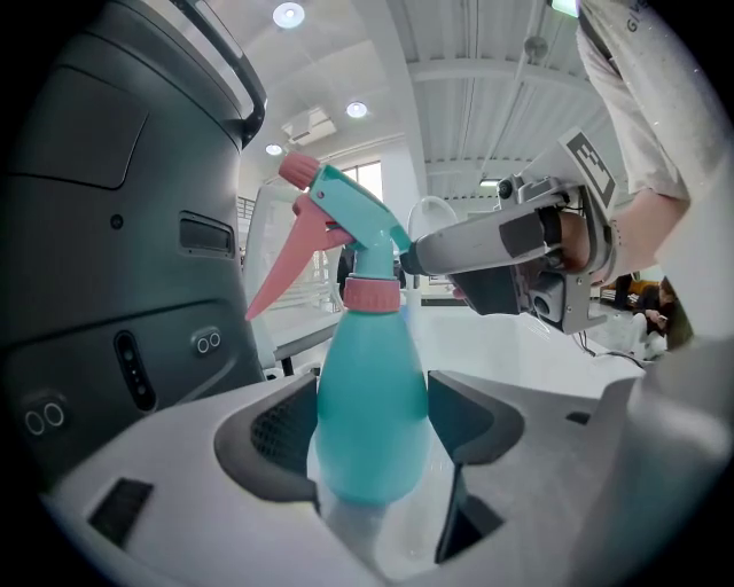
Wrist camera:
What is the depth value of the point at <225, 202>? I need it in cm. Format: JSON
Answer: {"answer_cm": 24.1}
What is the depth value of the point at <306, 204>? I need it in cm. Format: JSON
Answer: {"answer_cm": 9.5}
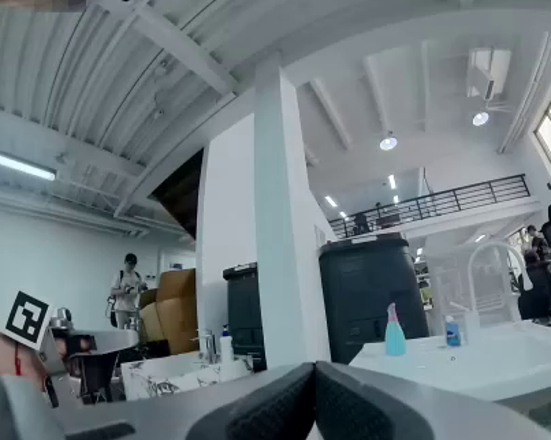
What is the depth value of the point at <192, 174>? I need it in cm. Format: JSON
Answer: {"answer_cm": 257.5}
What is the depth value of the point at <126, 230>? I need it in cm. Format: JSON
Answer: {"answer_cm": 363.0}
